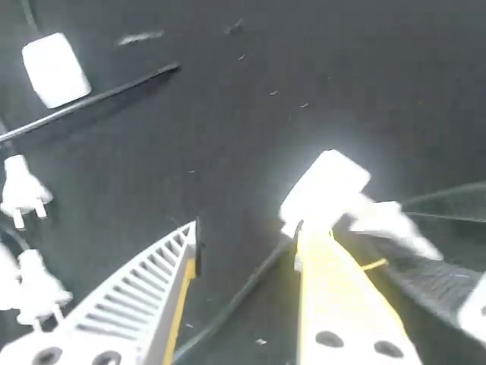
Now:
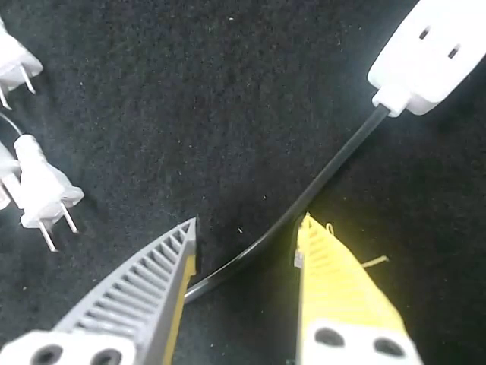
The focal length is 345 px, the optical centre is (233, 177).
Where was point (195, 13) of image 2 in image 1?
[168, 164]
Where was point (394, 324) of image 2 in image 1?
on the gripper
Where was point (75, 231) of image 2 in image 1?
hidden
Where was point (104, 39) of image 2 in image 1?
[99, 178]
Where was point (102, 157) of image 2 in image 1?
[88, 268]
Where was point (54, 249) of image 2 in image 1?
hidden
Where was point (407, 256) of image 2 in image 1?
hidden
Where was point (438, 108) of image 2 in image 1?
hidden
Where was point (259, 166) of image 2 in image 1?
[207, 276]
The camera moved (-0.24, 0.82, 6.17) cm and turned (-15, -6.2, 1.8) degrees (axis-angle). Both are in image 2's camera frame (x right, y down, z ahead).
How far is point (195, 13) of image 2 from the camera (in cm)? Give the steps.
Match in image 1: (168, 164)
Lens distortion: small
Corrected for the turn = (168, 164) rotated by (15, 6.2, -1.8) degrees = (202, 73)
Parallax in y = 73 - 13 = 60 px
Pixels from centre = 73 - 177 = -104 px
Depth = (focal length · move down - pixels from centre · move ahead) / parallax = (345 · 0.82 - (-104) · 6.17) / 60 = (282.9 - (-641.68)) / 60 = 924.58 / 60 = 15.4 cm
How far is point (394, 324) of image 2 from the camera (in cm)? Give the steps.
Match in image 1: it moves with the camera, so can't triangulate
Depth by eye ≈ 7.7 cm
